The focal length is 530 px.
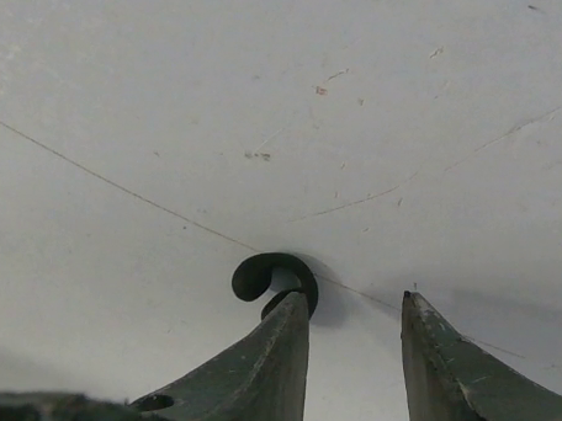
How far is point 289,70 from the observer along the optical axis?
14.2 centimetres

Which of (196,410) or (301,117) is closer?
(196,410)

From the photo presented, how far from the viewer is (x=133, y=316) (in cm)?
19.3

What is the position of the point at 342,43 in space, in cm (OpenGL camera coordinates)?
(1.6, 4.2, -13.5)

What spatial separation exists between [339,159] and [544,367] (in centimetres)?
9.1

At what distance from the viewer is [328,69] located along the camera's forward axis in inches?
5.45

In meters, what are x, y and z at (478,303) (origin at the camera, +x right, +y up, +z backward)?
(0.059, -0.028, -0.151)

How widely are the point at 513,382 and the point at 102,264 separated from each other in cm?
14.5

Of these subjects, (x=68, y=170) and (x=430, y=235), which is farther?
(x=68, y=170)

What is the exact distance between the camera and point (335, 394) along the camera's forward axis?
18.1cm

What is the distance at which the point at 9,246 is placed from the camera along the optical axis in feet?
0.644

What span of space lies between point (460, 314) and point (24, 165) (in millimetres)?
144

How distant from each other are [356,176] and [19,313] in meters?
0.141

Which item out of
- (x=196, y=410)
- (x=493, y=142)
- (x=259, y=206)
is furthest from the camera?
(x=259, y=206)

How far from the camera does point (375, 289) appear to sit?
160mm

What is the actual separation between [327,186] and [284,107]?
25 millimetres

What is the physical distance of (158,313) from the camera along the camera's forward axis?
0.189 m

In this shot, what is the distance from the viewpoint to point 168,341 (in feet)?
0.635

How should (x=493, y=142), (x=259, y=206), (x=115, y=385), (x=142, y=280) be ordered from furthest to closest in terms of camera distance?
(x=115, y=385) → (x=142, y=280) → (x=259, y=206) → (x=493, y=142)

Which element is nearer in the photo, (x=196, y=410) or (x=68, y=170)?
(x=196, y=410)

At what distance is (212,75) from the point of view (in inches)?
5.86

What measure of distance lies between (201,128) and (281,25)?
0.037 meters

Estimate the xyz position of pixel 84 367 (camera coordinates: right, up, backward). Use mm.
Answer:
(-74, -61, -211)
